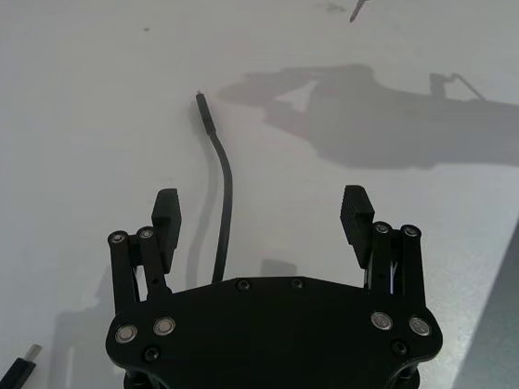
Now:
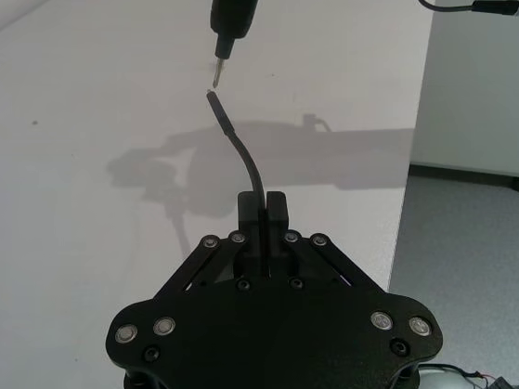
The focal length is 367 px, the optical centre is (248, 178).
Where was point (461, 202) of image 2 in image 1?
out of view
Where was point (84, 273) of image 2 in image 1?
[181, 182]
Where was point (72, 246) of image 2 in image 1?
[174, 156]
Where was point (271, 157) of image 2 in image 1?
[386, 110]
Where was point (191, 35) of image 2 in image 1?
out of view
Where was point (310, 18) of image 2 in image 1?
out of view
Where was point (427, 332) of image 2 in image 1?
on the gripper
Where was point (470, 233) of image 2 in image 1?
out of view
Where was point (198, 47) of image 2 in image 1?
out of view
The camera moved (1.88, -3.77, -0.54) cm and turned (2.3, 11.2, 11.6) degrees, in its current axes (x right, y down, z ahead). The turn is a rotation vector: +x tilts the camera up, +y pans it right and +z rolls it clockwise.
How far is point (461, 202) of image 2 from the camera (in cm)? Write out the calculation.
Same point in image 1: out of view, so can't triangulate
Depth ≈ 106.9 cm
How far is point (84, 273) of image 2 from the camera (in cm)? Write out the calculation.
Same point in image 1: (181, 182)
Lens distortion: small
Corrected for the turn = (181, 182) rotated by (-2.3, -11.2, -11.6) degrees = (107, 219)
Shift in y = 219 − 273 = -54 px
Pixels from centre = 219 − 178 = 41 px
Depth = (focal length × move down − pixels from centre × move ahead) / shift = (367 × (-3.77) − 41 × (-0.54)) / (-54) = (-1383.59 − (-22.14)) / (-54) = -1361.45 / (-54) = 25.2 cm
